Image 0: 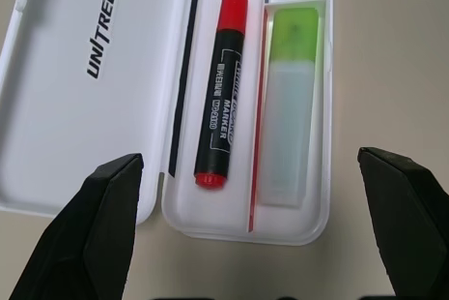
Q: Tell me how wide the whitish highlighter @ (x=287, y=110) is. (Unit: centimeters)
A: 2.5 centimeters
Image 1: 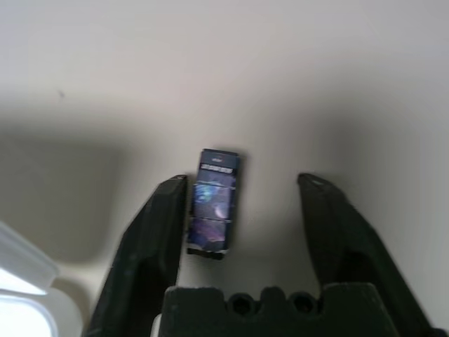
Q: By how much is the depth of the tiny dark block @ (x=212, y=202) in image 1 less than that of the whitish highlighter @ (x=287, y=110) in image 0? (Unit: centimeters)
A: 9.6 centimeters
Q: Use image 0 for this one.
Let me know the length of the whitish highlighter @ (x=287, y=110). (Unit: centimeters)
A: 11.3 centimeters
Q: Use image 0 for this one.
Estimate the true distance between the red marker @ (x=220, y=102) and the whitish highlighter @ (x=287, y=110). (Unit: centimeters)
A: 3.7 centimeters
